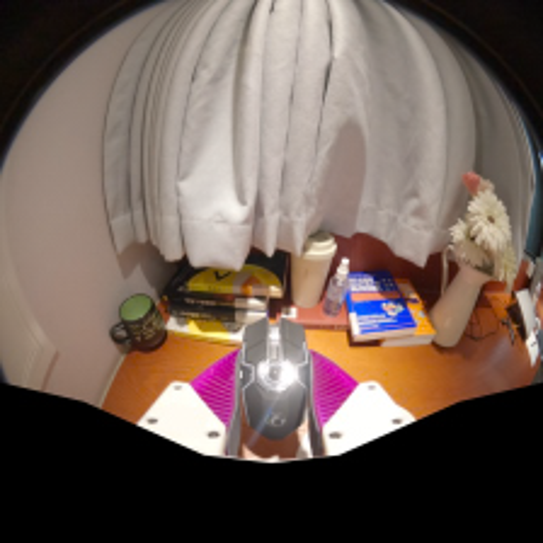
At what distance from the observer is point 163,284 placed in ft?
1.762

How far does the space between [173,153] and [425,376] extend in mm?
609

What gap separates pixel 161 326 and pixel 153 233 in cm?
18.9

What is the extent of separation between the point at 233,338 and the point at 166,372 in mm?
160

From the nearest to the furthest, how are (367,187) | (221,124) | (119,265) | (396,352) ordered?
(221,124) < (119,265) < (396,352) < (367,187)

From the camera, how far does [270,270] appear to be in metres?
0.476

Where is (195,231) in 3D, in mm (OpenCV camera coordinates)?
(-108, -55, 281)

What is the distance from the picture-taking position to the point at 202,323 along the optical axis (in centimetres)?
43.1

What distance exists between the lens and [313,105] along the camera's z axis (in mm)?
221

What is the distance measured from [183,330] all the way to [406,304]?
50.9cm

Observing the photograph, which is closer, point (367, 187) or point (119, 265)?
point (119, 265)

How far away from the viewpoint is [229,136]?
0.245m

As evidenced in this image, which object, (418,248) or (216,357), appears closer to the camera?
(418,248)

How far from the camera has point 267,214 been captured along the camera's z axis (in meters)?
0.302

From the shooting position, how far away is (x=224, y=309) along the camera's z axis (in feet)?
1.393

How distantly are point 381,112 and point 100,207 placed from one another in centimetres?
59.7

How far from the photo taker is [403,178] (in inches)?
13.14

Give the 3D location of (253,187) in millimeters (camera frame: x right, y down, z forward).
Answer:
(-24, -107, 260)

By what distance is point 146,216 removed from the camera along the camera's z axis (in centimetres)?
34.6

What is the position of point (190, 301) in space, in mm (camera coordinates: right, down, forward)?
(-178, 67, 435)

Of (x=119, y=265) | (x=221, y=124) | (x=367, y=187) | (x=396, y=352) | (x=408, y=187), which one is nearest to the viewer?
(x=221, y=124)

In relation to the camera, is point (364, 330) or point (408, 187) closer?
point (408, 187)

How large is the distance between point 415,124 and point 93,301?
67.5 centimetres
